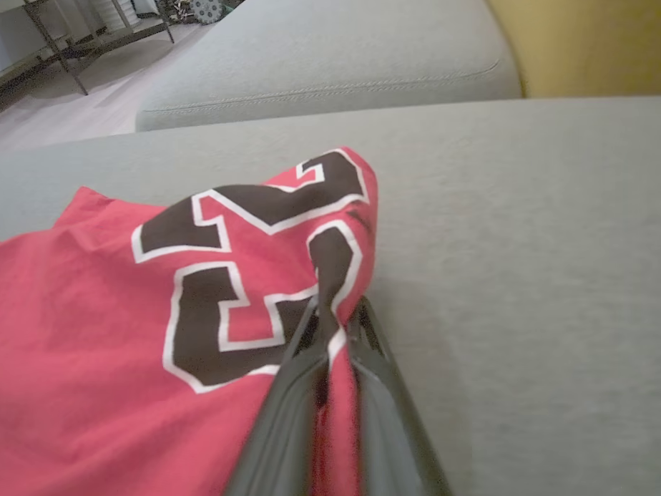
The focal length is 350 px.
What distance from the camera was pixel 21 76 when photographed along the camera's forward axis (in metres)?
2.318

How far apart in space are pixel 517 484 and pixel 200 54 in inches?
26.71

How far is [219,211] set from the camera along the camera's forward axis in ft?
0.481

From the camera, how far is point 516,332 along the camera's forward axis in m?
0.133

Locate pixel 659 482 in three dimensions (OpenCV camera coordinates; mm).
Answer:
(98, 69, 94)

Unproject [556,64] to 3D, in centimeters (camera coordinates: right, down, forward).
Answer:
(24.5, -19.8, 38.6)

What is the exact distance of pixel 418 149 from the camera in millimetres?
239

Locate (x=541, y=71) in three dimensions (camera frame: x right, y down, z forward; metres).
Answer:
(0.241, -0.202, 0.407)

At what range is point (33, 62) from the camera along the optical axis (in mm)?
2307

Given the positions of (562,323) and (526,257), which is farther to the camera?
(526,257)

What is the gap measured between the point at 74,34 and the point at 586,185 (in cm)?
336.9

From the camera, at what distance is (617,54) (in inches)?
13.53

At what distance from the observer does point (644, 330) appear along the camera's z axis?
0.125 meters

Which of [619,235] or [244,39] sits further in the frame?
[244,39]

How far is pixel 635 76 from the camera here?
1.149 feet

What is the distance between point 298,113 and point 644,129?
1.204 feet

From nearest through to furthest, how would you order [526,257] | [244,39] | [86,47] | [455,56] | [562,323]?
[562,323]
[526,257]
[455,56]
[244,39]
[86,47]

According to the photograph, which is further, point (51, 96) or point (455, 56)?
point (51, 96)

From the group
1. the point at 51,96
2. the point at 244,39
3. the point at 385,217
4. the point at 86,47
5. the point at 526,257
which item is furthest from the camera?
the point at 86,47

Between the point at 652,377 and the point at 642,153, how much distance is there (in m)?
0.149

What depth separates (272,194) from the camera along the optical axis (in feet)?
0.450

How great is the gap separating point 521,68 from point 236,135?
0.376 metres

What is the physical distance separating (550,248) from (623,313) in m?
0.040
